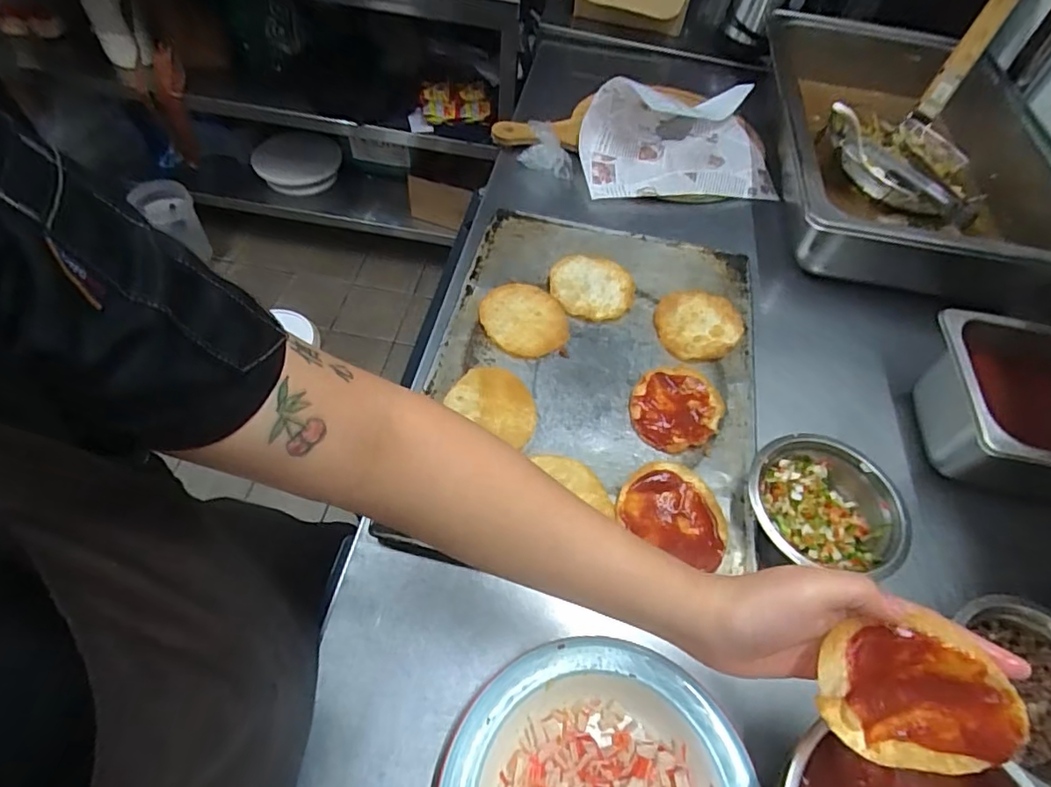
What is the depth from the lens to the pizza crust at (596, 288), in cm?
64.6
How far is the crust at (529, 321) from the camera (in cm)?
61.3
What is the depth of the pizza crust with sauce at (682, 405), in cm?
56.3
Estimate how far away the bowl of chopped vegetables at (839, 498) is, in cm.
48.7
